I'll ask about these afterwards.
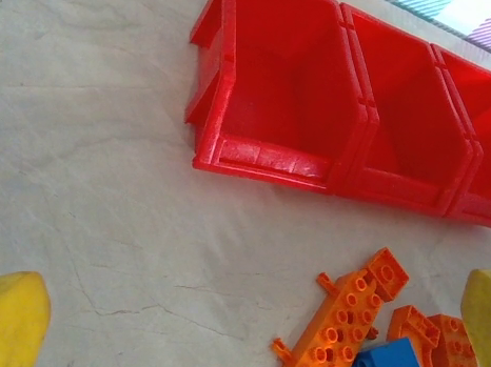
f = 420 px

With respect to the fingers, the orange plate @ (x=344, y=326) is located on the right.
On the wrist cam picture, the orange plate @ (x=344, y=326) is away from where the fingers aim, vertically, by 7 inches down.
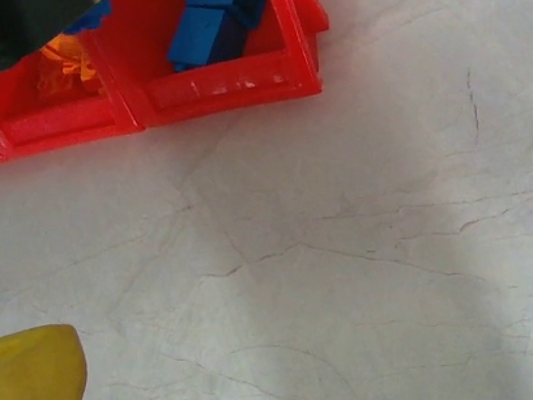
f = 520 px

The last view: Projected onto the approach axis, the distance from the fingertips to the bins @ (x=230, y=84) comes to 8 inches.
